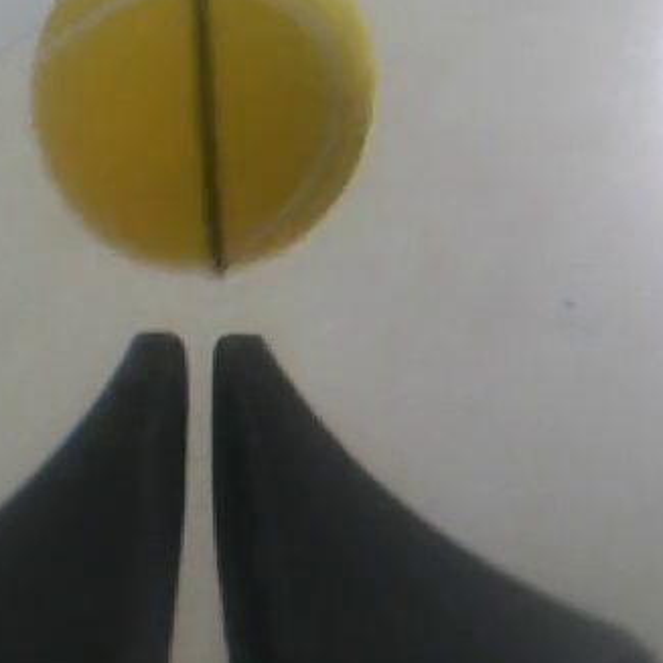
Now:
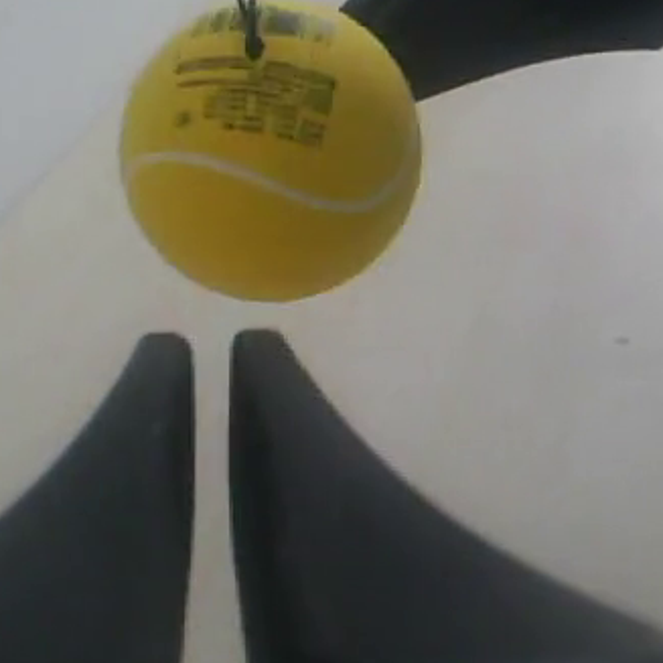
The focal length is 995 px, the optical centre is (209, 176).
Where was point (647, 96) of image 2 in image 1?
[627, 87]
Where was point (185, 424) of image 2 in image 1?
on the gripper
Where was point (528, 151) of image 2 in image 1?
[504, 114]
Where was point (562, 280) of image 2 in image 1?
[516, 237]
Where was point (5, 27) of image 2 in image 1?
out of view
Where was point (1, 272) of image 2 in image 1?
out of view
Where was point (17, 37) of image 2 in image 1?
out of view
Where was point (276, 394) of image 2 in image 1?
on the gripper
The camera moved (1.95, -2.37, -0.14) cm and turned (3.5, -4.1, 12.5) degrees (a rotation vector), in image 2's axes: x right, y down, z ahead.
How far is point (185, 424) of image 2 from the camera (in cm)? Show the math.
Same point in image 1: it moves with the camera, so can't triangulate
Estimated depth ≈ 9.8 cm
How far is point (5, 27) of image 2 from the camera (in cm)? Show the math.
Same point in image 1: out of view, so can't triangulate
Estimated depth ≈ 59.4 cm
